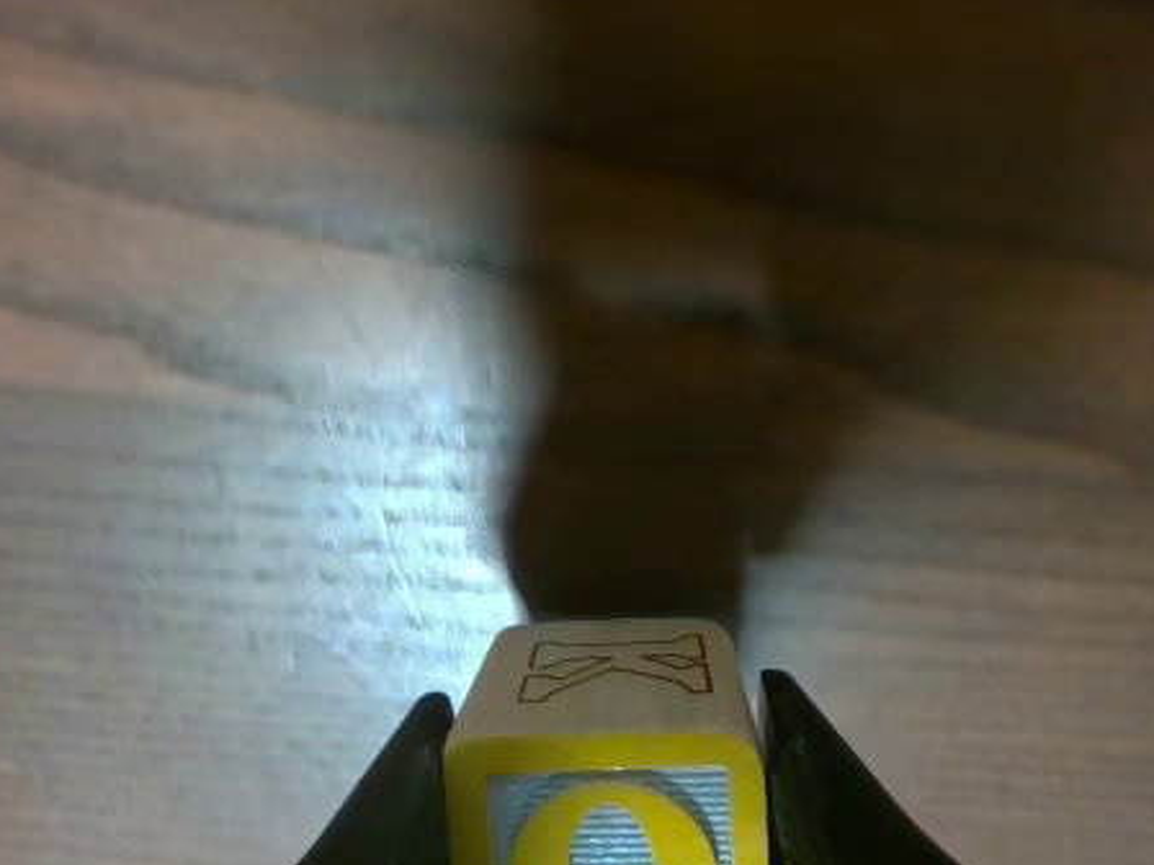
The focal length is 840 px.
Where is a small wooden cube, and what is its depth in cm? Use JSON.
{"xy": [604, 760], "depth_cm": 7.9}
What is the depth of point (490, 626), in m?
0.116
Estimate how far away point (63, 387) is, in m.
0.103
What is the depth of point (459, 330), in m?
0.097
